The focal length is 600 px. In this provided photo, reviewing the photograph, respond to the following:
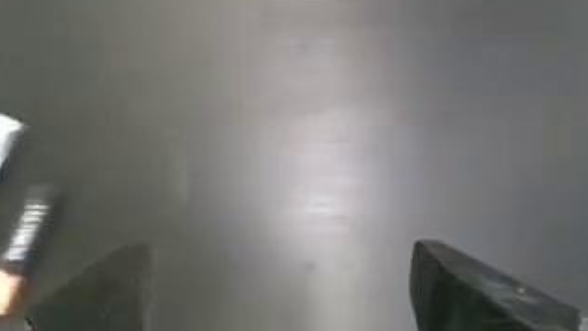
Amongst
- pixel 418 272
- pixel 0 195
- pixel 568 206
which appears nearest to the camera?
pixel 418 272

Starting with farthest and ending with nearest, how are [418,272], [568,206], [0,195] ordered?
[568,206] → [0,195] → [418,272]

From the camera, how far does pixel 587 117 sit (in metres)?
0.242

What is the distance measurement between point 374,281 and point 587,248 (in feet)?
0.275

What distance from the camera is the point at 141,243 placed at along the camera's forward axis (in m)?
0.198

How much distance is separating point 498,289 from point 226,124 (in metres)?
0.135

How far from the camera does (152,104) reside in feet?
0.665

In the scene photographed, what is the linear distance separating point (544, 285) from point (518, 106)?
67 mm

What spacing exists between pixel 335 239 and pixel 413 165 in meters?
0.039

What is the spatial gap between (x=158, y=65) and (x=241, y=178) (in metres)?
0.049

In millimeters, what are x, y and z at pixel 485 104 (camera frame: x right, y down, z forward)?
(70, -23, 232)

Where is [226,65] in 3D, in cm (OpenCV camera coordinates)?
(-2.4, -3.5, 21.0)

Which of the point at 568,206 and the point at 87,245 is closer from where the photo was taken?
the point at 87,245

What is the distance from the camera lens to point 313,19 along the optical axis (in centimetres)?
21.9

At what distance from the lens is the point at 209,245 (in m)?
0.204

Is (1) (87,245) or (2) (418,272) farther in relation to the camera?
(1) (87,245)

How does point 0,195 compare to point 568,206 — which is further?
point 568,206

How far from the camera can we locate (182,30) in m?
0.207

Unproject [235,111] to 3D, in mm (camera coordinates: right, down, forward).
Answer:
(-21, -19, 209)

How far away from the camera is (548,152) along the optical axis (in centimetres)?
23.7

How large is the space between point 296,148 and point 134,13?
7.4cm

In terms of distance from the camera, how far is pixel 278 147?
212 mm

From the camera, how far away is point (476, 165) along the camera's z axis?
0.751 ft
